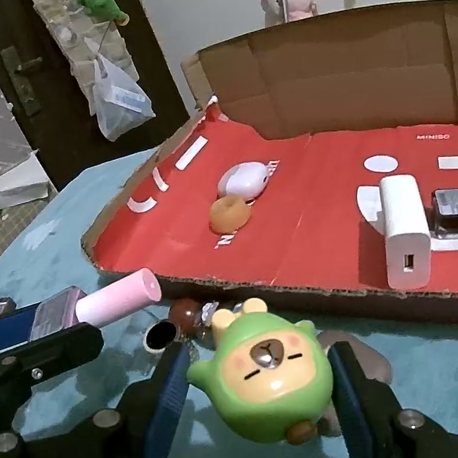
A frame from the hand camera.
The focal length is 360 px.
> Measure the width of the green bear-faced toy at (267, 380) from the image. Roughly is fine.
Best guess: 4 cm.
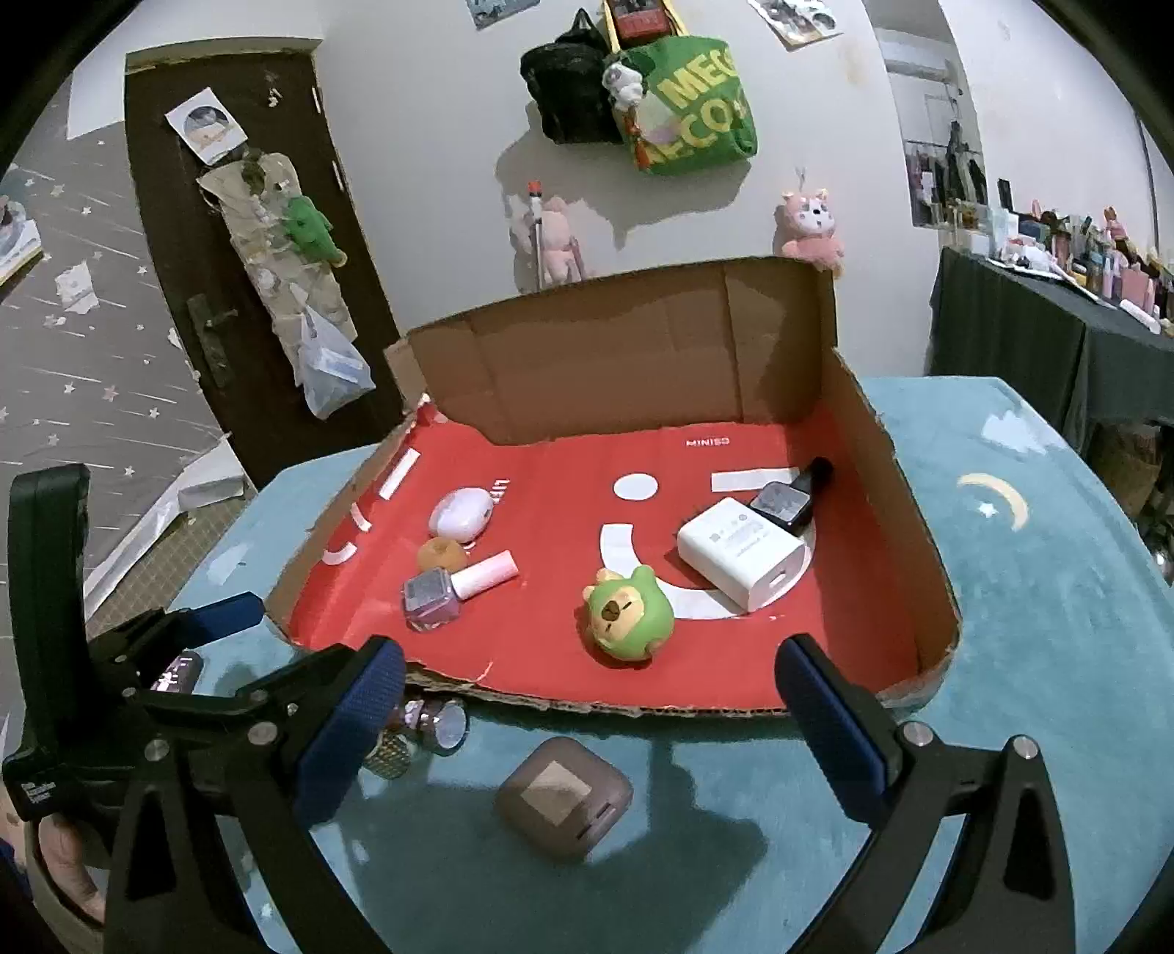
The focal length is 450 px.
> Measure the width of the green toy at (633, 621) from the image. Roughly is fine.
Best guess: 4 cm.
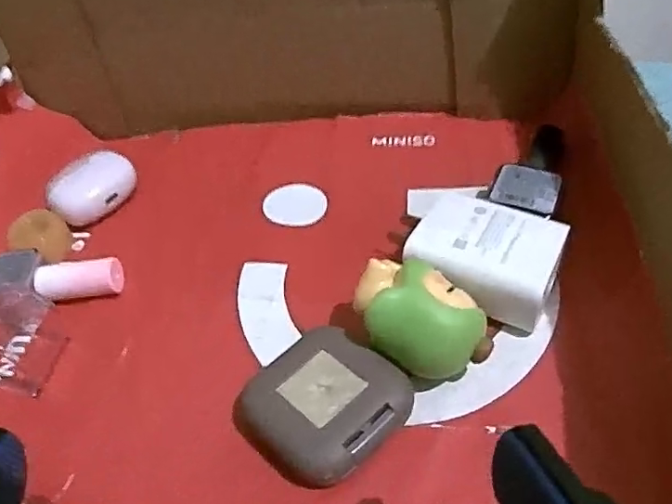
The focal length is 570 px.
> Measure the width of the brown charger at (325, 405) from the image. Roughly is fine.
Best guess: 5 cm.
